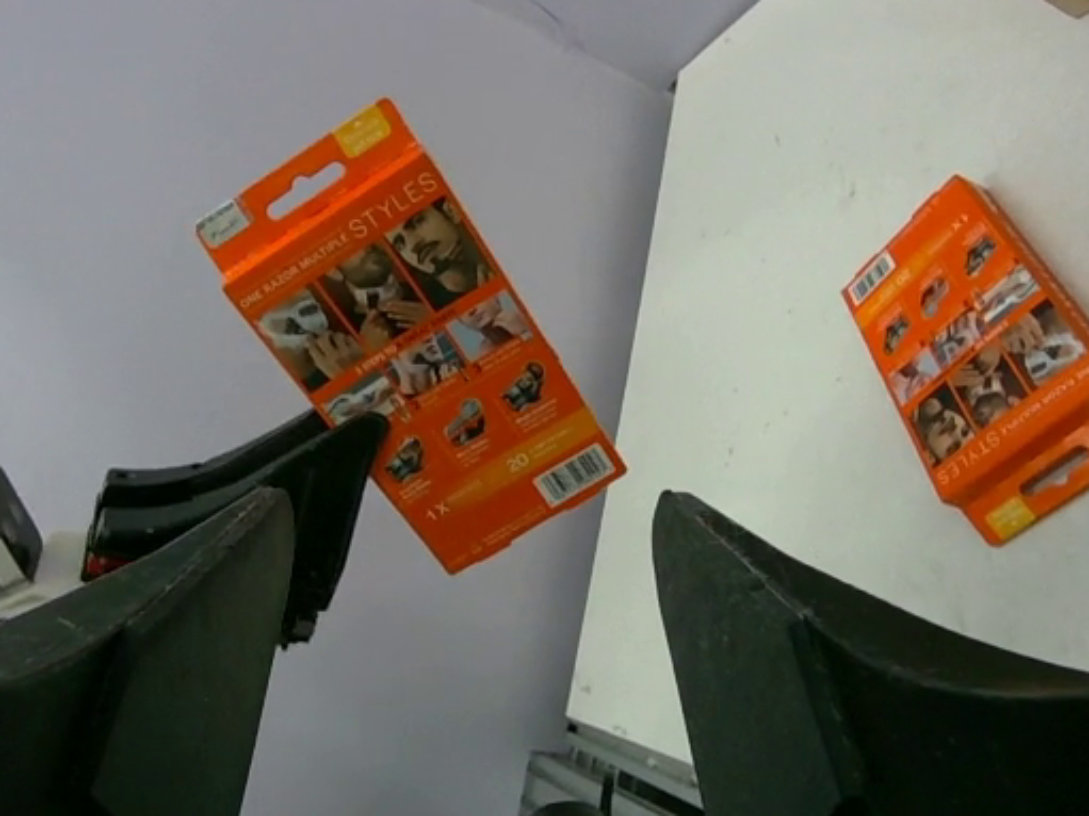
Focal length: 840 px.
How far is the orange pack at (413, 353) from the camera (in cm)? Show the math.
Physical size ≈ 19.4 cm
Edges: (287, 164), (529, 528)
Size in the image = √((529 - 287)² + (528 - 164)²) = 437 px
Depth = focal length · physical size / size in the image = 840 · 19.4 / 437 = 37.3 cm
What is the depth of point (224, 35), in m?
0.802
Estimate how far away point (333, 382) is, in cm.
35.7
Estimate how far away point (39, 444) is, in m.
0.680
